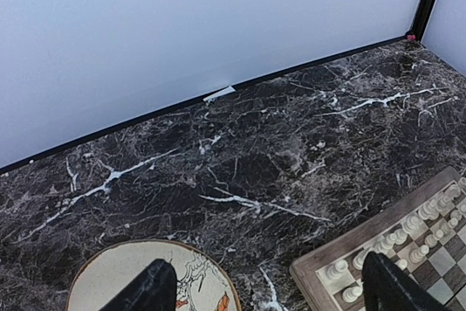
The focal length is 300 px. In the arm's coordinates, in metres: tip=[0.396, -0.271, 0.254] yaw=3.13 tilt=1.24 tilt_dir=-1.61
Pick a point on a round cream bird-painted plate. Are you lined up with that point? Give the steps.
Round cream bird-painted plate: at (207, 296)
Where the gripper would land if it went straight down: below the picture
Error right in the picture: about -0.050 m
Error up in the picture: about 0.039 m
Picture right, in the arm's axes = (cos(yaw), sin(yaw)) = (cos(3.13), sin(3.13)) = (-1.000, 0.012)
Picture up, in the arm's axes = (-sin(yaw), cos(yaw)) = (-0.012, -1.000)
Move = error right * picture right + error up * picture up = -0.050 * (-1.000, 0.012) + 0.039 * (-0.012, -1.000) = (0.050, -0.040) m
Goal = tip + move = (0.396, -0.271) + (0.050, -0.040) = (0.446, -0.311) m
Distance to move = sqrt(0.050^2 + (-0.040)^2) = 0.064 m
Lined up (within 0.02 m)? 0.064 >= 0.02, so no
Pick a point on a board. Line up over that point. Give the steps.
Board: at (455, 266)
Where the gripper would land if it went straight down: below the picture
Error right in the picture: about 0.242 m
Error up in the picture: about 0.048 m
Picture right, in the arm's axes = (cos(yaw), sin(yaw)) = (cos(3.13), sin(3.13)) = (-1.000, 0.012)
Picture up, in the arm's axes = (-sin(yaw), cos(yaw)) = (-0.012, -1.000)
Move = error right * picture right + error up * picture up = 0.242 * (-1.000, 0.012) + 0.048 * (-0.012, -1.000) = (-0.243, -0.045) m
Goal = tip + move = (0.396, -0.271) + (-0.243, -0.045) = (0.153, -0.316) m
Distance to move = sqrt((-0.243)^2 + (-0.045)^2) = 0.247 m
Lined up before the move (within 0.02 m)? 0.247 >= 0.02, so no
